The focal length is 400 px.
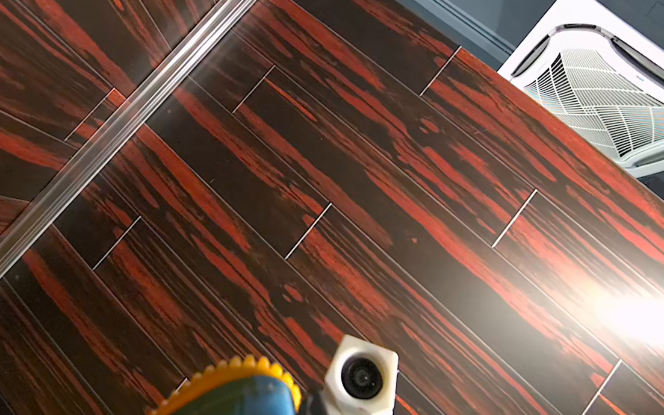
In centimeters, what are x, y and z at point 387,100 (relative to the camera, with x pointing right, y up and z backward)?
(9.0, 16.7, -68.2)

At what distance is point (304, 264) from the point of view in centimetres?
63.7

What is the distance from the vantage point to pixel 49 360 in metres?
0.604

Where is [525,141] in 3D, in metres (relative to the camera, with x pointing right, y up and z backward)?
(0.301, 0.099, -0.676)

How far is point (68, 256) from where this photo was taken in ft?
2.067

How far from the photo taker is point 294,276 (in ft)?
2.080

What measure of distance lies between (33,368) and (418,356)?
594 mm

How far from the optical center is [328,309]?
62.8 centimetres

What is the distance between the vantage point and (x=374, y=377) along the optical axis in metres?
0.222

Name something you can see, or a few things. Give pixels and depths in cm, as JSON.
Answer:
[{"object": "yellow zipper", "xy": [242, 370], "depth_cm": 9.0}]

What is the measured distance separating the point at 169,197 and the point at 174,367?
0.249 metres

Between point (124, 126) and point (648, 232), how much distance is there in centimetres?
83.9

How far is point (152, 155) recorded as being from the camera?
66.3 cm

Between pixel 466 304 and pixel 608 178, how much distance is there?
0.288 m

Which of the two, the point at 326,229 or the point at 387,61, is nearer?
the point at 326,229

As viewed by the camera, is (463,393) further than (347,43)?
No

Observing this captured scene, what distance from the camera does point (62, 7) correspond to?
1.433 ft
